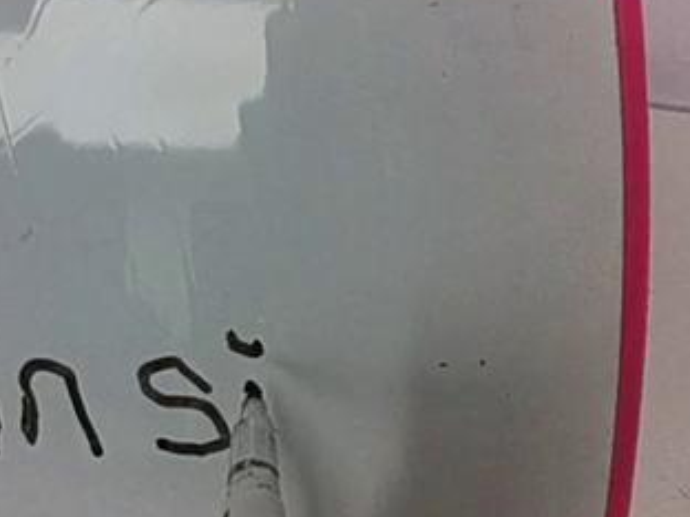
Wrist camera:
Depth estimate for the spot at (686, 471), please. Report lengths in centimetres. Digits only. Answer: 30.9
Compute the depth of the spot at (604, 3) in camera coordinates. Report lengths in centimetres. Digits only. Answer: 14.3
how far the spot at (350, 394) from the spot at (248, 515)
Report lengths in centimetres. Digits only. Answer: 6.0
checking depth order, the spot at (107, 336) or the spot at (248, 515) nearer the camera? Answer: spot at (248, 515)
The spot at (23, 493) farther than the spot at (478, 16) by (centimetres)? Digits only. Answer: 2.6
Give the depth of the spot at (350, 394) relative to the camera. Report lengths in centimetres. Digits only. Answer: 16.4
